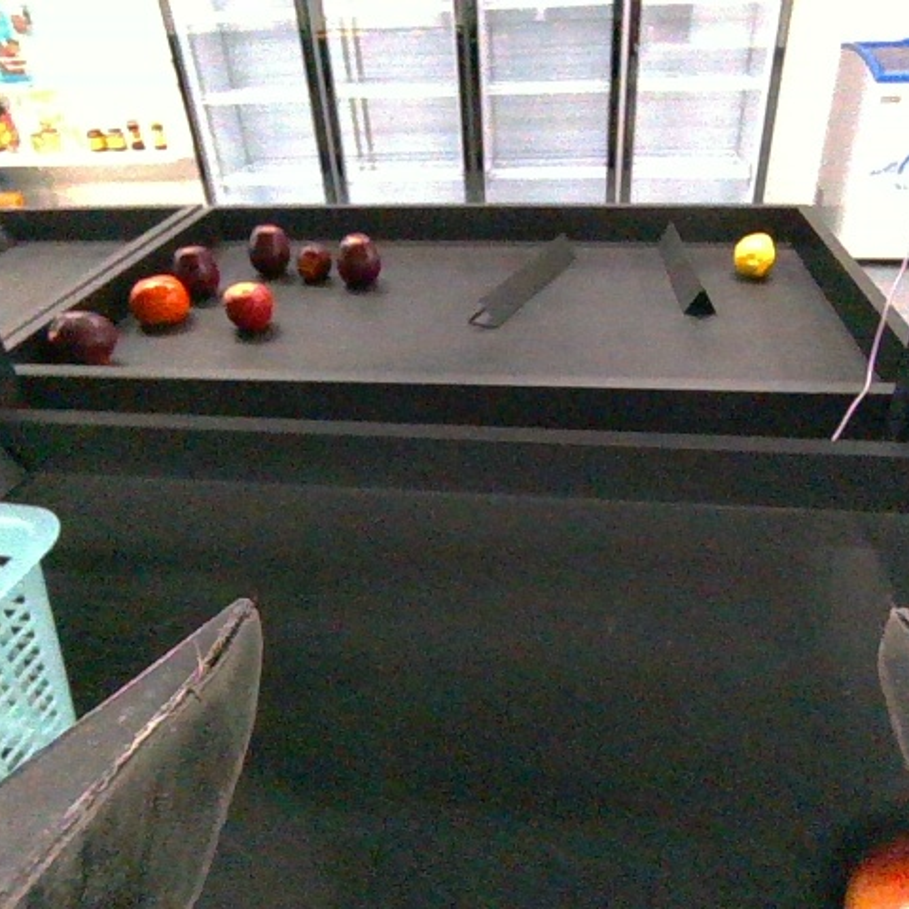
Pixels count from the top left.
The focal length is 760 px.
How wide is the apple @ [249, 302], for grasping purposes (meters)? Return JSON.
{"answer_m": 0.066}
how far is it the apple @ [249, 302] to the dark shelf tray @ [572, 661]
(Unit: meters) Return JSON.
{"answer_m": 0.743}
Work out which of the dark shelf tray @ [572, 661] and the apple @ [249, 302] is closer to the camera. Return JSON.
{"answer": "dark shelf tray"}
